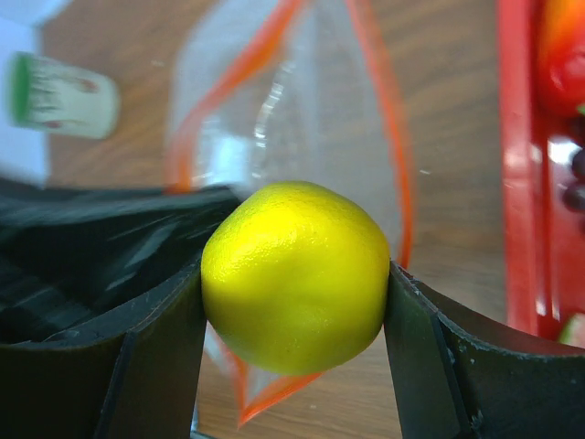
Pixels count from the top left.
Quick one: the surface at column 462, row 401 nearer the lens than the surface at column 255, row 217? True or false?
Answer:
True.
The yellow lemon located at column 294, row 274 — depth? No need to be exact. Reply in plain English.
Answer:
It's 0.11 m away.
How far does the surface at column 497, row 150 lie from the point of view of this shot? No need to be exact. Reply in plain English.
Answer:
It's roughly 0.26 m from the lens.
